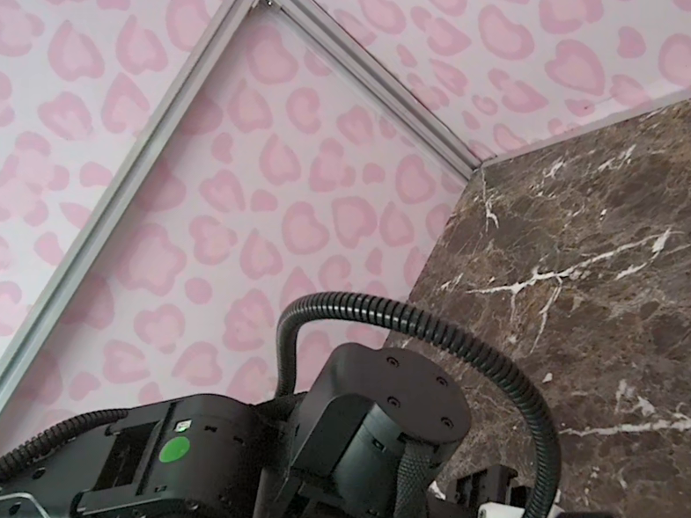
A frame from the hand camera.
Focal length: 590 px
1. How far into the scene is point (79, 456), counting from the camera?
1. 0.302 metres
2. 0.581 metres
1
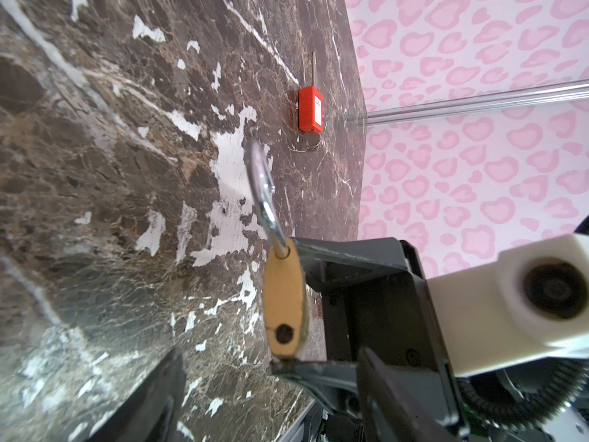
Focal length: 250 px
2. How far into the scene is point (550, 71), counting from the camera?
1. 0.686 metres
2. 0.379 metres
1
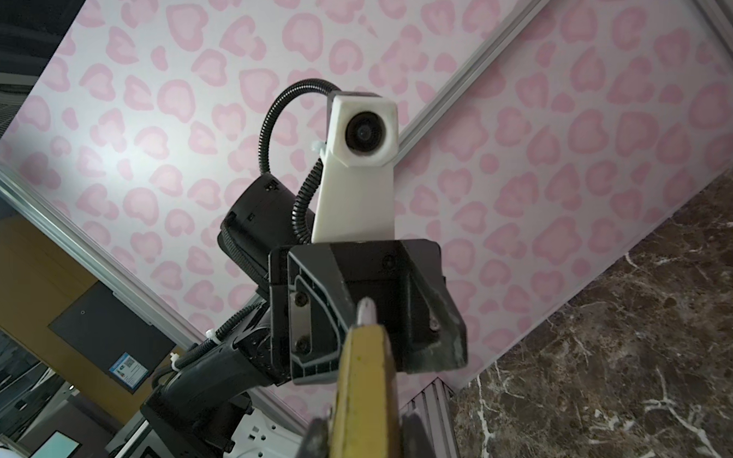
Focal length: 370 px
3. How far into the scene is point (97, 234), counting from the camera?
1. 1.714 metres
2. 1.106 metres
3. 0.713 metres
3
